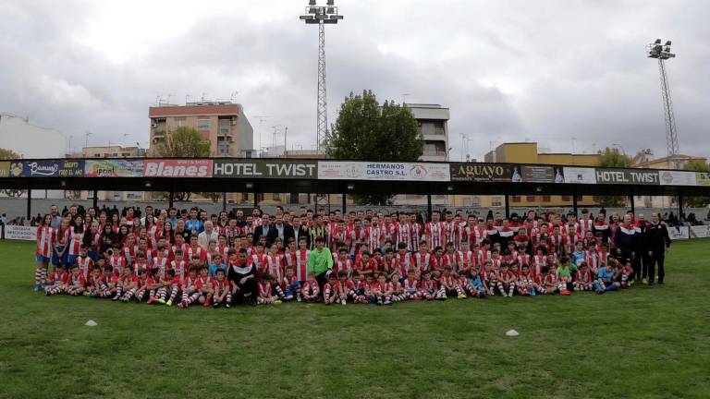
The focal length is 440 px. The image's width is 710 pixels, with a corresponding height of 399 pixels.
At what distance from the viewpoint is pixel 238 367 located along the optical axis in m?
5.08

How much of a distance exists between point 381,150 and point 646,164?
53149 millimetres

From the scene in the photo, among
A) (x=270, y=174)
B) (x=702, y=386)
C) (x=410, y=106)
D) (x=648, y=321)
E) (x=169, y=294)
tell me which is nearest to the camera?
(x=702, y=386)

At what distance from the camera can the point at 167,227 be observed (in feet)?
34.2

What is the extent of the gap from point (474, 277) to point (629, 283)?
397cm

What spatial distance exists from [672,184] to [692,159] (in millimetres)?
40605

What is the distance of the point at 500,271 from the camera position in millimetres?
10414

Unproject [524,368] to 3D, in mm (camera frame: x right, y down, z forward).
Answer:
(1934, 1934, 5051)

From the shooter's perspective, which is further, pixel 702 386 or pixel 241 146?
pixel 241 146

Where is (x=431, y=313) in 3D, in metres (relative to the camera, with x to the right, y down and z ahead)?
(1.40, 2.09, 8.12)

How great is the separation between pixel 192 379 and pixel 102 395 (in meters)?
0.84

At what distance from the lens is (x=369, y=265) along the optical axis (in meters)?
10.2

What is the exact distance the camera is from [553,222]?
12.1 m

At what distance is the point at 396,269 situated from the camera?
10.4m

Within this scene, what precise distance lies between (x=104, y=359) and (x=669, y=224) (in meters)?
32.2

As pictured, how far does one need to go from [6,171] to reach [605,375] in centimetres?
2668

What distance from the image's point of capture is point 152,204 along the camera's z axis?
3325 centimetres

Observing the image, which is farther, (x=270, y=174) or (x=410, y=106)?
(x=410, y=106)

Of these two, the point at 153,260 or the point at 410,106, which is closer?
the point at 153,260

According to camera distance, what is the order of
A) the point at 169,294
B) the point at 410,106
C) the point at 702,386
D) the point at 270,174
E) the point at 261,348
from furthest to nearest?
1. the point at 410,106
2. the point at 270,174
3. the point at 169,294
4. the point at 261,348
5. the point at 702,386

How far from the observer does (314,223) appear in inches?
437

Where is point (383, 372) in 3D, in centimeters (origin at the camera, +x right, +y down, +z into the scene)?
(32, 194, 495)

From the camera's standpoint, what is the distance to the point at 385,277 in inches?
384
